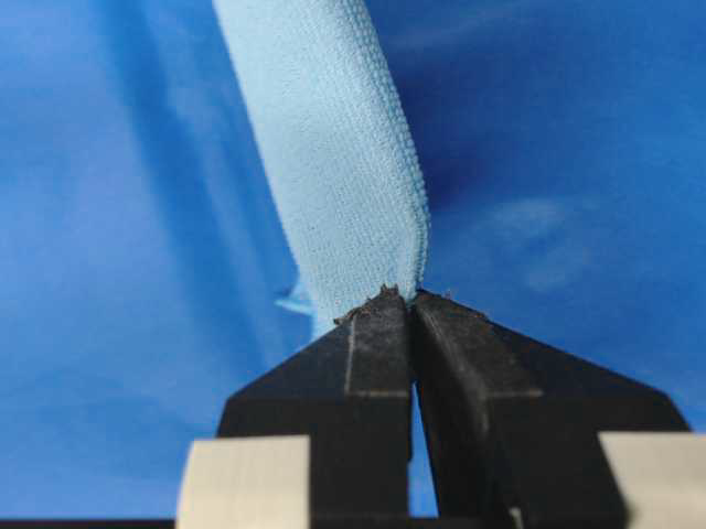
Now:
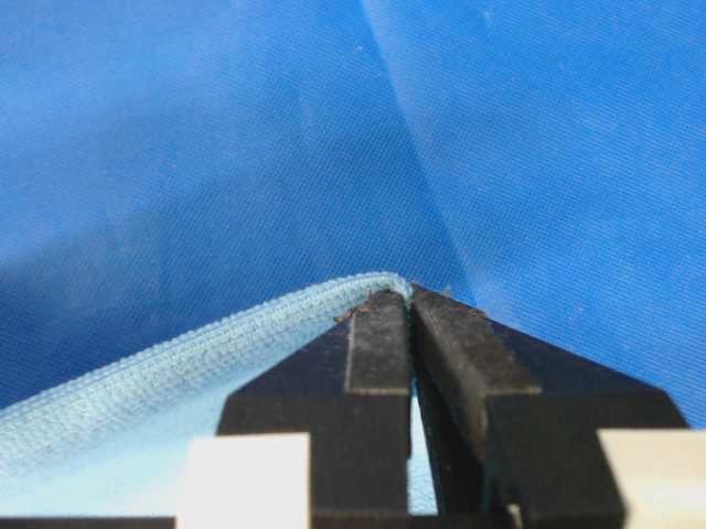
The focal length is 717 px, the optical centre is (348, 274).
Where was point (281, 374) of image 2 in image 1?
on the gripper
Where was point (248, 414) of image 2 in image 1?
on the gripper
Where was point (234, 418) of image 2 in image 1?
on the gripper
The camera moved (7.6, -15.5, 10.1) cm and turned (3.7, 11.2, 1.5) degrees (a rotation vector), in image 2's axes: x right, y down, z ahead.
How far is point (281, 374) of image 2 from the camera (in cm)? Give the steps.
Match in image 1: it moves with the camera, so can't triangulate
Estimated depth ~ 9.7 cm
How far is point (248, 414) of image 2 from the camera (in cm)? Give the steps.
Match in image 1: it moves with the camera, so can't triangulate
Estimated depth ~ 8.4 cm
